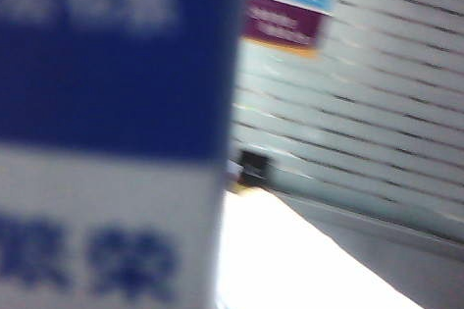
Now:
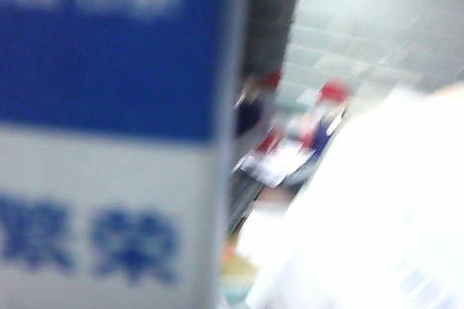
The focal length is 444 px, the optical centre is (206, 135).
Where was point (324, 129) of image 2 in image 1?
hidden
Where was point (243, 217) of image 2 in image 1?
hidden
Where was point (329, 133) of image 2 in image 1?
hidden
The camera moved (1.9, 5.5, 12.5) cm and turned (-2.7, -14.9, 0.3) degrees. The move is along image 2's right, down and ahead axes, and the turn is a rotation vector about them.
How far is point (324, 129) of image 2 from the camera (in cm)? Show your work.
Match in image 1: hidden, so can't triangulate
Depth ≈ 118.7 cm
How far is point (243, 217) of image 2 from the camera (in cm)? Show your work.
Match in image 1: hidden, so can't triangulate
Depth ≈ 78.6 cm
